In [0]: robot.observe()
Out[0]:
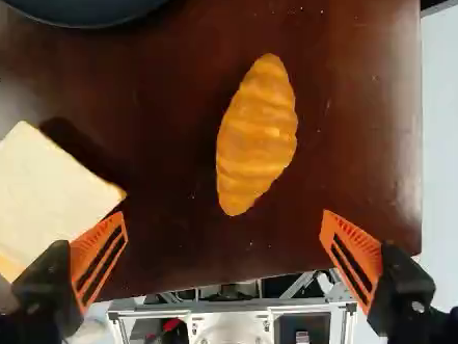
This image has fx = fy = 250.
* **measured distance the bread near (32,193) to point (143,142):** 4.3 inches
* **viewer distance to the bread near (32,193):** 8.7 inches
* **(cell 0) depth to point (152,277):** 11.1 inches
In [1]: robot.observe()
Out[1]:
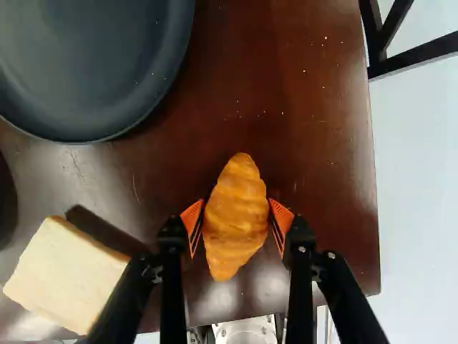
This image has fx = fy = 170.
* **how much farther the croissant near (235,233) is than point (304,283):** 2.1 inches
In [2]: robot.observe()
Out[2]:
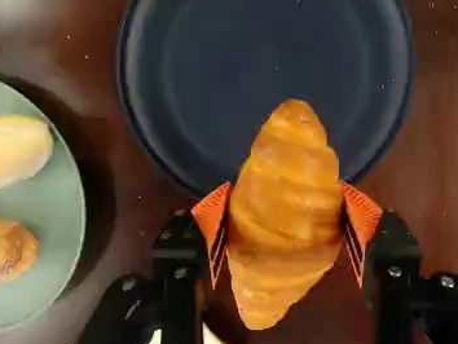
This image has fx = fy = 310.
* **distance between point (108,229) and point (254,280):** 8.2 inches
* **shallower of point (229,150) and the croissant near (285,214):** the croissant near (285,214)
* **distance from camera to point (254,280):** 6.7 inches
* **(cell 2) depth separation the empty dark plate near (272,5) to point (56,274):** 3.2 inches
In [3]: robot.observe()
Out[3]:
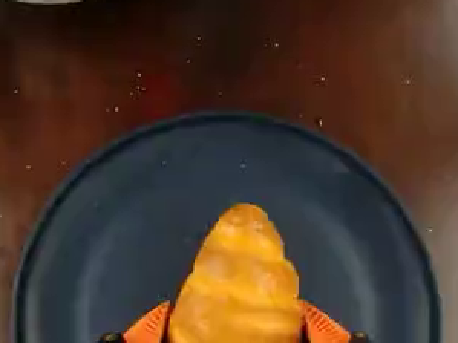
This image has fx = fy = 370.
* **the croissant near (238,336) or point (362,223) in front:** the croissant near (238,336)
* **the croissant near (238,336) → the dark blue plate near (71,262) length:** 5.1 inches
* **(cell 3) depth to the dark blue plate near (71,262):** 8.7 inches
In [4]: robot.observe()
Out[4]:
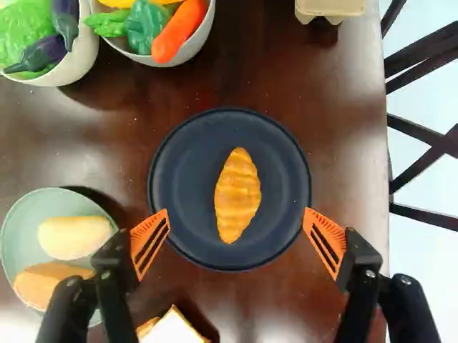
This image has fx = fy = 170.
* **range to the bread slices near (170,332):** 10.7 inches
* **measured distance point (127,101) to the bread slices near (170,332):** 15.2 inches
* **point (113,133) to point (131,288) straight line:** 10.4 inches
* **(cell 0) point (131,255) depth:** 10.8 inches
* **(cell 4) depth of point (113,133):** 11.2 inches
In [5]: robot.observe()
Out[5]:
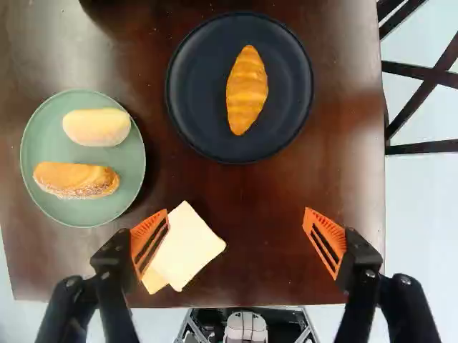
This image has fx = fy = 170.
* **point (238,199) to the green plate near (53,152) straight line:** 14.8 inches
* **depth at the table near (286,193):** 12.4 inches
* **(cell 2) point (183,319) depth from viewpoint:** 4.5 inches
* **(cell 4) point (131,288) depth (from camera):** 4.6 inches
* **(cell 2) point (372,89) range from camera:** 9.8 inches
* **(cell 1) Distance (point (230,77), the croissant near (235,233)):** 5.7 inches
